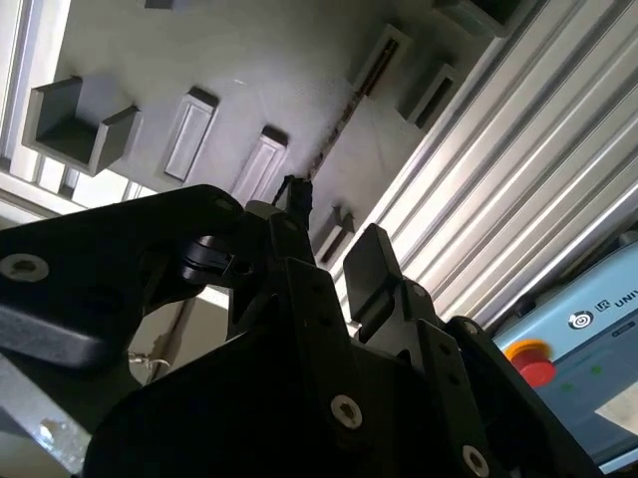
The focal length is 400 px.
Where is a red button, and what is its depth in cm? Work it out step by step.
Position in the image: (530, 362)
Edges: (523, 350), (546, 383)
Apparent size = sqrt((546 - 523)**2 + (383 - 350)**2) = 40 px
Physical size ~ 3.0 cm
Depth = focal length * physical size / apparent size = 400 * 3.0 / 40 = 30.0 cm
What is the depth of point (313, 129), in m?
0.24
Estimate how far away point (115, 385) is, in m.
0.06
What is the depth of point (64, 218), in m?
0.08
